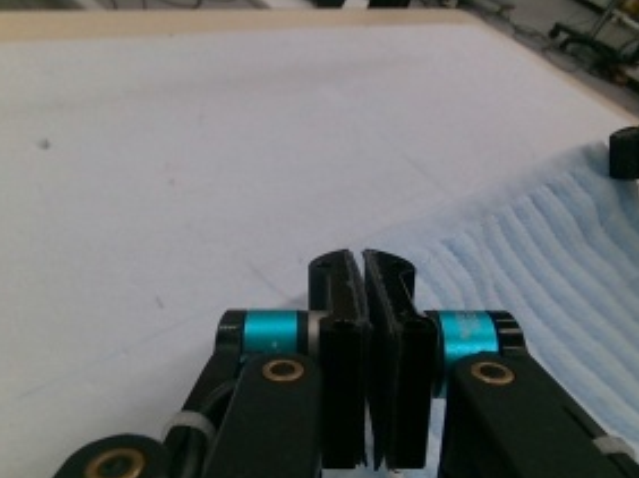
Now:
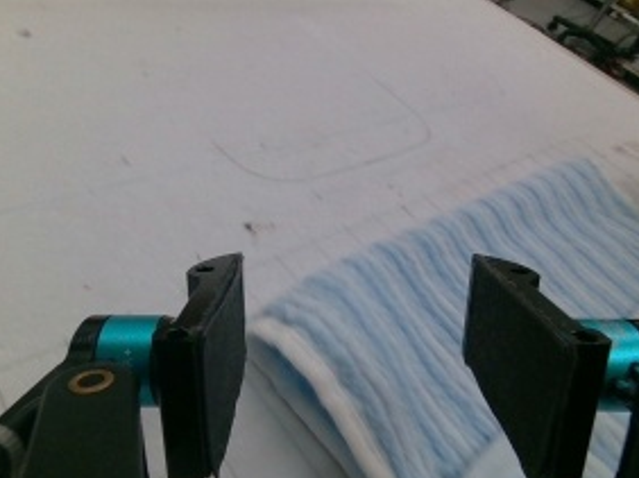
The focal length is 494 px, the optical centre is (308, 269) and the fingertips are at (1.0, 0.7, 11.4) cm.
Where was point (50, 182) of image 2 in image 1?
[82, 343]
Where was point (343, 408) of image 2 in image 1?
out of view
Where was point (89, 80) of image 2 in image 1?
[114, 197]
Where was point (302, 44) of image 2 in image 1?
[324, 116]
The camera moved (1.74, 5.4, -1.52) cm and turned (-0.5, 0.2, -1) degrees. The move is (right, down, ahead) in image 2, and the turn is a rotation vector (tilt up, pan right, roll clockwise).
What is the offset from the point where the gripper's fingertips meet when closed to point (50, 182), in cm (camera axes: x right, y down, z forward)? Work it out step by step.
In image 1: (82, 343)
Lens distortion: small
With the camera's turn undone = (82, 343) rotated by (0.5, -0.2, 1) degrees = (79, 335)
Disparity in y = 335 - 182 = 153 px
Pixels from centre = 335 - 269 = 66 px
Depth = (focal length * move down - pixels from centre * move ahead) / disparity = (494 * 5.4 - 66 * (-1.52)) / 153 = (2667.6 - (-100.32)) / 153 = 2767.92 / 153 = 18.1 cm
Right of the camera = (x - centre x) * depth / focal length = (50 - 308) * 18.1 / 494 = -9.5 cm
Down from the camera = (y - centre y) * depth / focal length = (182 - 269) * 18.1 / 494 = -3.2 cm
From the fingertips = (right, down, depth) - fingertips = (-9.5, -3.2, 18.1) - (1.0, 0.7, 11.4) = (-10.5, -3.9, 6.7) cm
Is that point where the fingertips would close? no
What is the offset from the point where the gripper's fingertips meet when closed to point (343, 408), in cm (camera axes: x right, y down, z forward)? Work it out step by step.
In image 1: out of view, so can't triangulate
Estimated depth ~ 14.0 cm
Right of the camera = (x - centre x) * depth / focal length = (343 - 308) * 14.0 / 494 = 1.0 cm
Down from the camera = (y - centre y) * depth / focal length = (408 - 269) * 14.0 / 494 = 3.9 cm
From the fingertips = (right, down, depth) - fingertips = (1.0, 3.9, 14.0) - (1.0, 0.7, 11.4) = (0.0, 3.2, 2.6) cm
Is that point where the fingertips would close? no
